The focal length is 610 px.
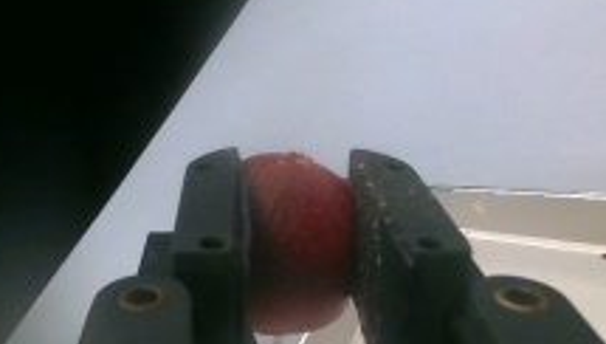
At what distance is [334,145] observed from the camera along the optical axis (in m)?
0.34

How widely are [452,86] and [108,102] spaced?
86.8 centimetres

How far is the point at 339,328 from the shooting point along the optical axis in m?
0.24

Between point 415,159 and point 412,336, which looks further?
point 415,159

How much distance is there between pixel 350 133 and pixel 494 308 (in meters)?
0.27

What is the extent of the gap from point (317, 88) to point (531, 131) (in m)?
0.16

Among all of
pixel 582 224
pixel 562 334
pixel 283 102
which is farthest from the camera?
pixel 283 102

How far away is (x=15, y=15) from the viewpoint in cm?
98.8

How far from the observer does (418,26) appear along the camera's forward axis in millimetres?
359

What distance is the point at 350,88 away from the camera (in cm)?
36.5

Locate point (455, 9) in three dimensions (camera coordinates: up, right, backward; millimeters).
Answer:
(89, 82, -344)

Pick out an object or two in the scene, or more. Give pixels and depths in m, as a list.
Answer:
- round red fruit (294,243): 0.094 m

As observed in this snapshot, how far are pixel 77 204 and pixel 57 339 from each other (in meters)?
0.67

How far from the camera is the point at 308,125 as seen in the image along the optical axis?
371mm

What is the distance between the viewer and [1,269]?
3.203ft

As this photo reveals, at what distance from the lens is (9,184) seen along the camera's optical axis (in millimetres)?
979

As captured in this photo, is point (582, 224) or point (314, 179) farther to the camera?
point (582, 224)

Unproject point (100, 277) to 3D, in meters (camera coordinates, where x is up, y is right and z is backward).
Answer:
(-0.076, -0.146, -0.430)
